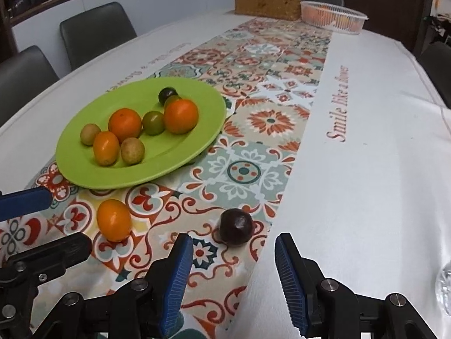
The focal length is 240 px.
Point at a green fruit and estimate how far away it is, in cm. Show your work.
Location: (153, 119)
Edges: (151, 110), (154, 135)
Span in the image = sqrt((154 - 151)^2 + (135 - 110)^2) = 25 px
Actual span: about 2.9 cm
Depth = focal length * actual span / span in the image = 240 * 2.9 / 25 = 27.8 cm
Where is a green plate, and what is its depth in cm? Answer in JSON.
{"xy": [168, 151], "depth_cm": 24.0}
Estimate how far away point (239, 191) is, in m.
0.216
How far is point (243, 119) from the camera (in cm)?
29.1
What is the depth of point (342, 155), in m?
0.246
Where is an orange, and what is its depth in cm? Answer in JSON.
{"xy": [112, 214], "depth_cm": 16.9}
